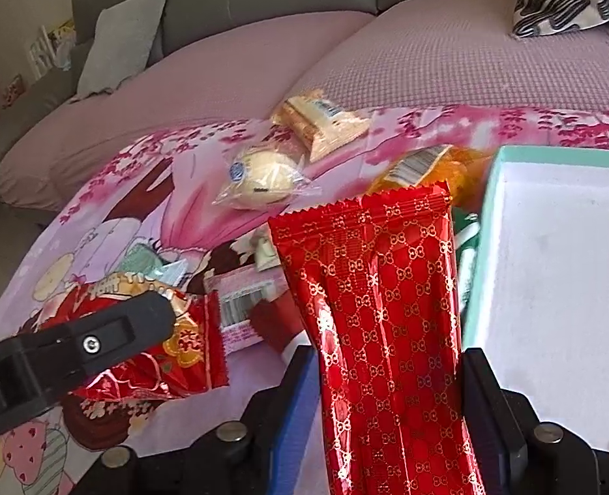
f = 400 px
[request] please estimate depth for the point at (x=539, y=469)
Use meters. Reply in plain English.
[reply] The point at (x=539, y=469) sits 0.063 meters from the camera.
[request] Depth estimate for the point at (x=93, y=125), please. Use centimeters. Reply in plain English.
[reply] In camera coordinates, the point at (x=93, y=125) has a depth of 86.9 centimeters.
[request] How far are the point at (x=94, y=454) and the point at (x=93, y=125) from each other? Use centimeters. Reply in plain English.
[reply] The estimated distance from the point at (x=93, y=125) to the point at (x=94, y=454) is 86.1 centimeters.
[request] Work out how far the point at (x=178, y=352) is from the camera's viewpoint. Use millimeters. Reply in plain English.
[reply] From the viewpoint of this photo, the point at (x=178, y=352) is 137 millimeters away.
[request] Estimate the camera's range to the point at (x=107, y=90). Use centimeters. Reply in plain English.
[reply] From the lens, the point at (x=107, y=90) is about 113.9 centimeters away.
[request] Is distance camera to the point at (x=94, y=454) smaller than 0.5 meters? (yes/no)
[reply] yes
